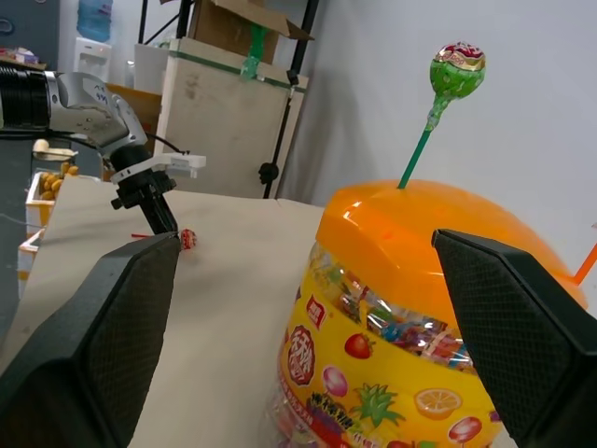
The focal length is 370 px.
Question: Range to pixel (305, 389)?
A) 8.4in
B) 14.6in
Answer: A) 8.4in

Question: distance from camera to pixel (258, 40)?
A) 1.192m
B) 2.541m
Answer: A) 1.192m

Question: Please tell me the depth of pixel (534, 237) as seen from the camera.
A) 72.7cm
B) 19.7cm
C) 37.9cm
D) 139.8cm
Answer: B) 19.7cm

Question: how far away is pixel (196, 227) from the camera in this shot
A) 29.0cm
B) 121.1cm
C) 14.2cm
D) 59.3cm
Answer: D) 59.3cm

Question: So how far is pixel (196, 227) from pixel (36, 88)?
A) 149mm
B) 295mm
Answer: B) 295mm

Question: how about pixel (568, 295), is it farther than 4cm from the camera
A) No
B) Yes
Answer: B) Yes

